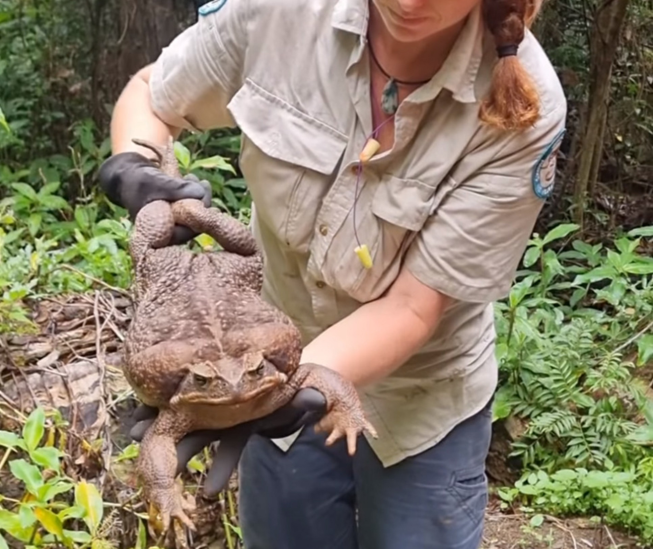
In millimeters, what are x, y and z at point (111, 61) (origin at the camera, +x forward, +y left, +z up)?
(5613, 1293, 1277)

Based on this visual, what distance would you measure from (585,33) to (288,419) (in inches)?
165

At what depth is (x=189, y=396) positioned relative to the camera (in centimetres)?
146

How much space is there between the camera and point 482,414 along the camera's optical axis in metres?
2.21

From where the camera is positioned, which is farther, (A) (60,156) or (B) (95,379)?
(A) (60,156)

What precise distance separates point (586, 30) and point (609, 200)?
97 centimetres

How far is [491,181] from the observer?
1.78 meters

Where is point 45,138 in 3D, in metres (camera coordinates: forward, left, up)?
(5.67, 1.70, 0.83)

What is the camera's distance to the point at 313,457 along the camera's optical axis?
2283mm

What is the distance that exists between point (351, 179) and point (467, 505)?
2.76 feet

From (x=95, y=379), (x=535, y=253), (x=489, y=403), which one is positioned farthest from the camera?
(x=535, y=253)

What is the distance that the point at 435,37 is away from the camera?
1.79 meters

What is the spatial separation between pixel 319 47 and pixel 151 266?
56 cm

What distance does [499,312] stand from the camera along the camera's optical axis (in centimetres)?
394

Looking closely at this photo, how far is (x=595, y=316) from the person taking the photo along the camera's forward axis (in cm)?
415

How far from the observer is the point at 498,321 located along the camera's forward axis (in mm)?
3891

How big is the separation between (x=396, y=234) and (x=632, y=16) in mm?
3840

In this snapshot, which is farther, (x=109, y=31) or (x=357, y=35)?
(x=109, y=31)

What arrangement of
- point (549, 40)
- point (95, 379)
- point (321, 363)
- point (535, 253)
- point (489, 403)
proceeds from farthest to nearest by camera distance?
point (549, 40), point (535, 253), point (95, 379), point (489, 403), point (321, 363)

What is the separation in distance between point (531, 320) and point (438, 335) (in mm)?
2070

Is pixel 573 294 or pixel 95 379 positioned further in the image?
pixel 573 294

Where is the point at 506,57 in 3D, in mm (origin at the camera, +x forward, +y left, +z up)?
(1712, -330, 397)

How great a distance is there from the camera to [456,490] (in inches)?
85.4
